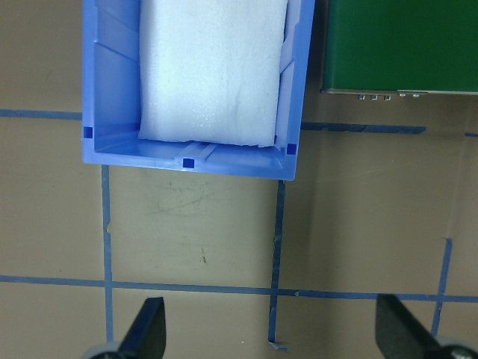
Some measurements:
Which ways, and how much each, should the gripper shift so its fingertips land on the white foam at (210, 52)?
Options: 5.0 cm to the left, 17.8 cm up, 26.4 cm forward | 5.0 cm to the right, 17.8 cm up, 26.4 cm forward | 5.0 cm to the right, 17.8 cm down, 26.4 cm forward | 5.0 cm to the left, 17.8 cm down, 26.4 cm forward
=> 5.0 cm to the left, 17.8 cm up, 26.4 cm forward
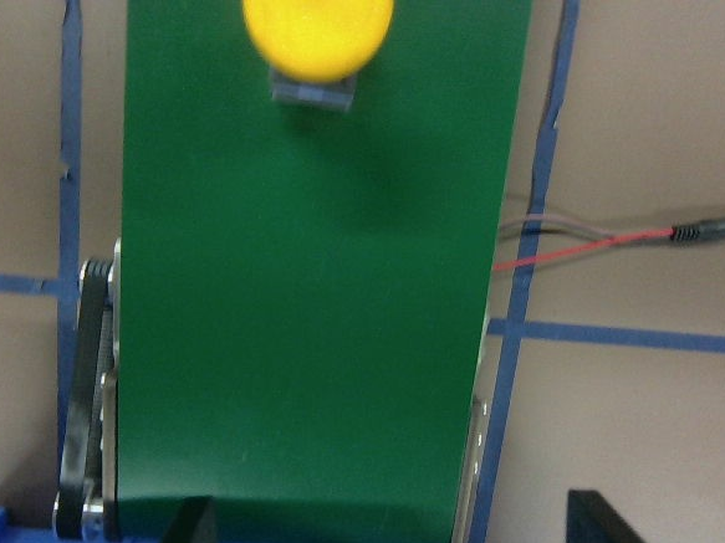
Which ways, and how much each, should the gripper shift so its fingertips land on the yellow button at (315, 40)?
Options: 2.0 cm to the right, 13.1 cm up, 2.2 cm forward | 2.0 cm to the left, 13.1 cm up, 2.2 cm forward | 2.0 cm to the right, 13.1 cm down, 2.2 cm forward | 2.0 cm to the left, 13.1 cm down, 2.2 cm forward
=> 2.0 cm to the left, 13.1 cm up, 2.2 cm forward
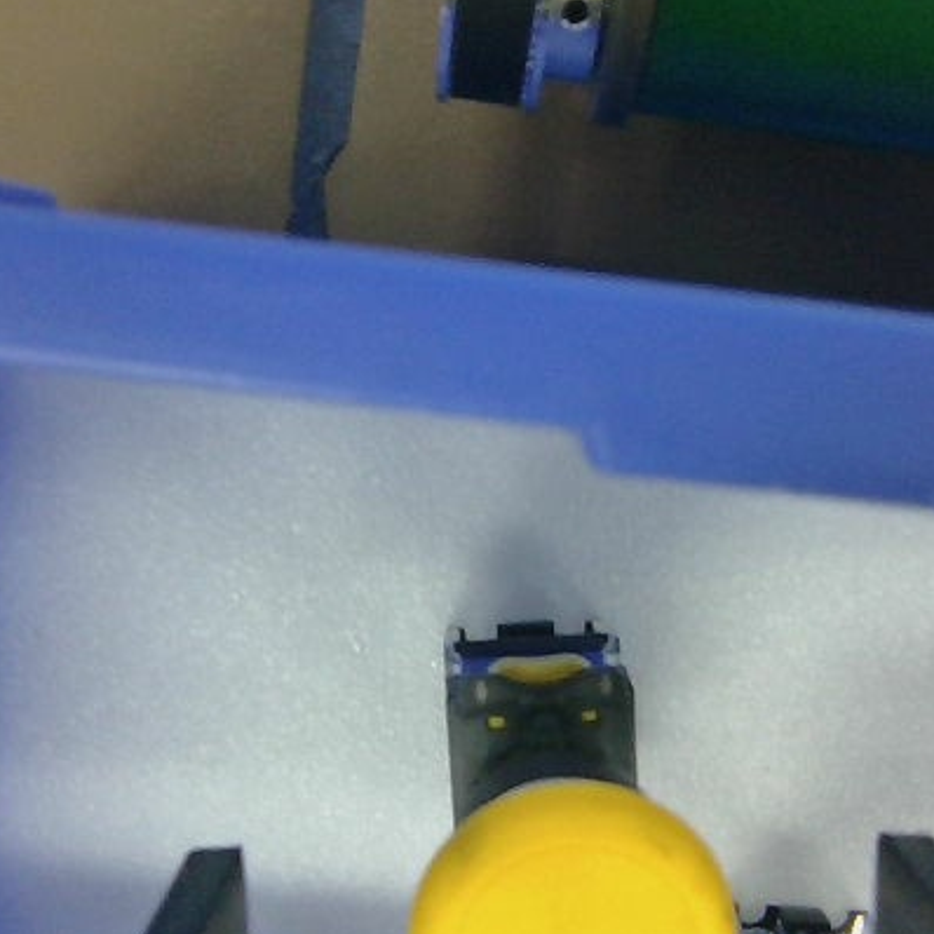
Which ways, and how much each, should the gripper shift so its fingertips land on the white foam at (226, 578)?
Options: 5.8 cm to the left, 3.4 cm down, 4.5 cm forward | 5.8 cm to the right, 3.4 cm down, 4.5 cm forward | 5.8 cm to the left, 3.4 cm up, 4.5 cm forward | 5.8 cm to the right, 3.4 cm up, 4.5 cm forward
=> 5.8 cm to the left, 3.4 cm up, 4.5 cm forward
